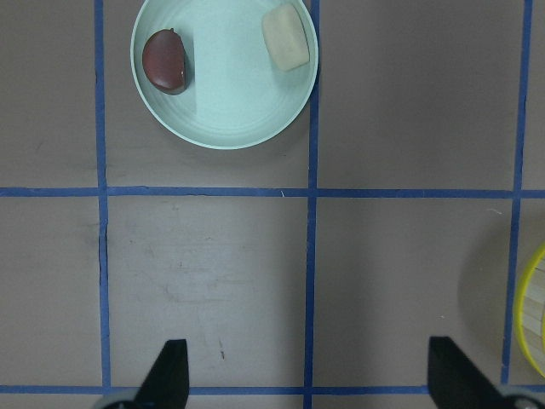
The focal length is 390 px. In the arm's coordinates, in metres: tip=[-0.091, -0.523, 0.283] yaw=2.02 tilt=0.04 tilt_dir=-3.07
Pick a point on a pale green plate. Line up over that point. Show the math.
Pale green plate: pixel (237, 101)
Where the gripper would land: (281, 238)
Offset right in the picture ~ -0.048 m
Offset up in the picture ~ 0.155 m
Picture right, in the arm's axes = (cos(yaw), sin(yaw)) = (cos(2.02), sin(2.02)) = (-0.434, 0.901)
Picture up, in the arm's axes = (-sin(yaw), cos(yaw)) = (-0.901, -0.434)
Move = offset right * picture right + offset up * picture up = -0.048 * (-0.434, 0.901) + 0.155 * (-0.901, -0.434) = (-0.119, -0.111) m
Target = tip + move = (-0.091, -0.523) + (-0.119, -0.111) = (-0.210, -0.634) m
Length of the move = sqrt((-0.119)**2 + (-0.111)**2) = 0.163 m
Lined up before the move (within 0.02 m)? 0.163 >= 0.02, so no
